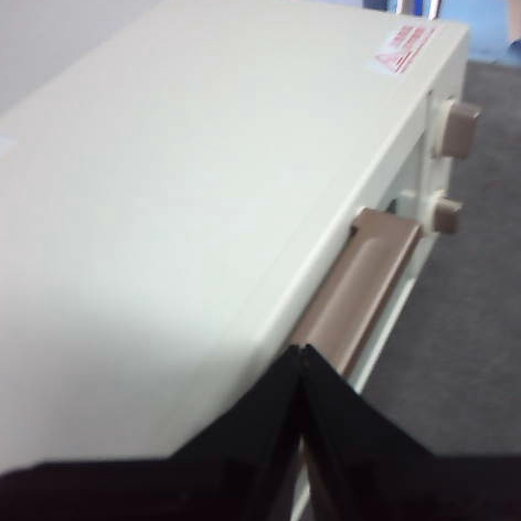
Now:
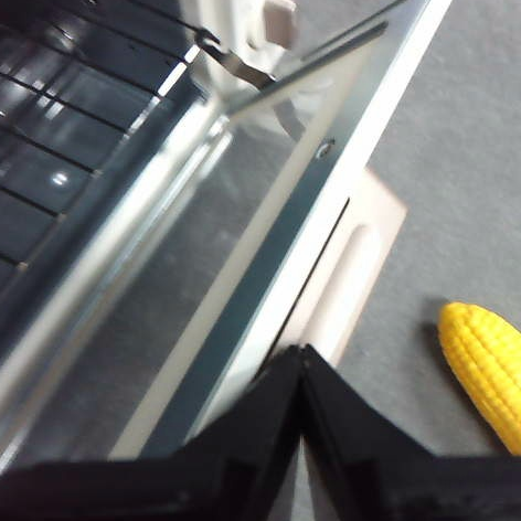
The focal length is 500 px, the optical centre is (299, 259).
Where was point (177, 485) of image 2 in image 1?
on the gripper
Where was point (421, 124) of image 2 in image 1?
out of view
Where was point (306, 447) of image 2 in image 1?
on the gripper
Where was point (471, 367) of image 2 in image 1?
out of view
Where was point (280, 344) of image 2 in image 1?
moved
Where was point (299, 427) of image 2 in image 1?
on the gripper
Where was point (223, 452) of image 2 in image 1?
on the gripper
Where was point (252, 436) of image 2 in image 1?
on the gripper
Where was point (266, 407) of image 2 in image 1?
on the gripper
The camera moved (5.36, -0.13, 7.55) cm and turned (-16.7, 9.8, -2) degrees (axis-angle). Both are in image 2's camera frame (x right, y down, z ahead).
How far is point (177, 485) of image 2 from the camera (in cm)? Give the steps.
Match in image 1: it moves with the camera, so can't triangulate
Depth ≈ 5.4 cm
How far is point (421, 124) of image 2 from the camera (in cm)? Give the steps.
Match in image 1: out of view, so can't triangulate
Depth ≈ 35.1 cm
